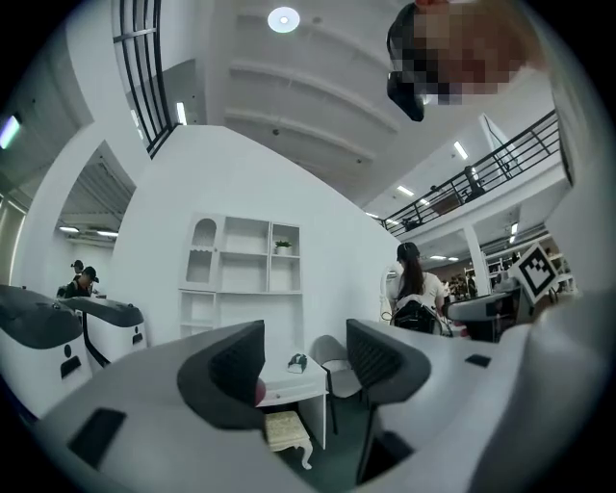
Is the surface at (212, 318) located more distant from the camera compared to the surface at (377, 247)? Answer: Nope
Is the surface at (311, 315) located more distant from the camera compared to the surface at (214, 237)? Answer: Yep
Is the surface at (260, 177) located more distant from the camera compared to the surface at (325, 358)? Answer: Yep
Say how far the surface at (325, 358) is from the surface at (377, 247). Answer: 1.67 meters
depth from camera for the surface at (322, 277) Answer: 1.58 meters
